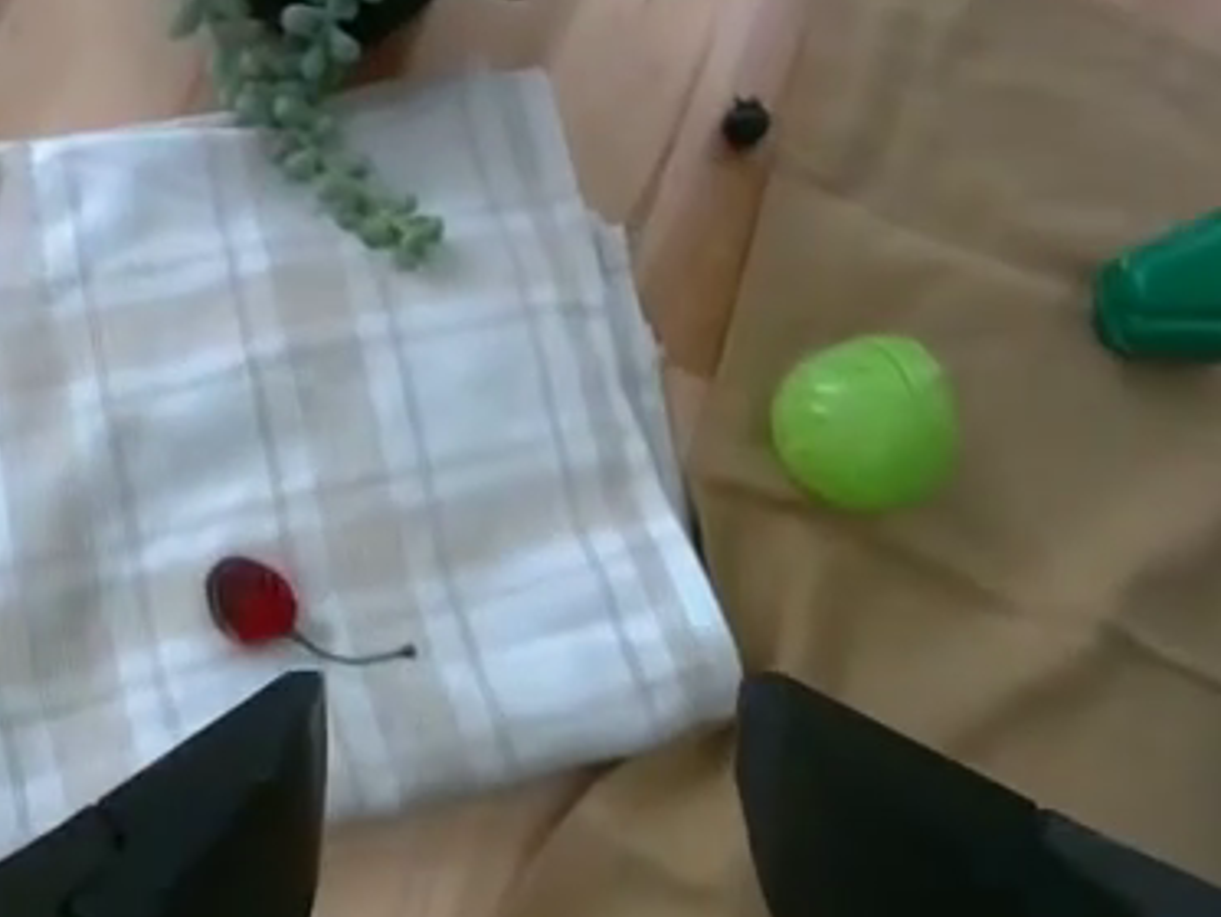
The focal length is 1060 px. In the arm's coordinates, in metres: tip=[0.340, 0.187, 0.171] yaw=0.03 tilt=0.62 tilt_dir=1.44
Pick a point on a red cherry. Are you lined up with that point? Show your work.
Red cherry: at (256, 600)
Spot straight below the gripper: (422, 787)
Offset right in the picture ≈ -0.042 m
Offset up in the picture ≈ 0.043 m
Picture right, in the arm's axes = (cos(yaw), sin(yaw)) = (cos(0.03), sin(0.03)) = (1.000, 0.030)
Picture up, in the arm's axes = (-sin(yaw), cos(yaw)) = (-0.030, 1.000)
Move = offset right × picture right + offset up × picture up = -0.042 × (1.000, 0.030) + 0.043 × (-0.030, 1.000) = (-0.043, 0.042) m
Target = tip + move = (0.340, 0.187) + (-0.043, 0.042) = (0.297, 0.229) m
Distance to move = √((-0.043)² + 0.042²) = 0.060 m
Lined up (within 0.02 m)? 0.060 ≥ 0.02, so no
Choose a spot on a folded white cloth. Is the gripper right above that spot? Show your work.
Folded white cloth: at (155, 437)
Spot straight below the gripper: (422, 787)
Offset right in the picture ≈ -0.070 m
Offset up in the picture ≈ 0.087 m
Picture right, in the arm's axes = (cos(yaw), sin(yaw)) = (cos(0.03), sin(0.03)) = (1.000, 0.030)
Picture up, in the arm's axes = (-sin(yaw), cos(yaw)) = (-0.030, 1.000)
Move = offset right × picture right + offset up × picture up = -0.070 × (1.000, 0.030) + 0.087 × (-0.030, 1.000) = (-0.073, 0.085) m
Target = tip + move = (0.340, 0.187) + (-0.073, 0.085) = (0.267, 0.272) m
Distance to move = √((-0.073)² + 0.085²) = 0.112 m
Lined up (within 0.02 m)? 0.112 ≥ 0.02, so no
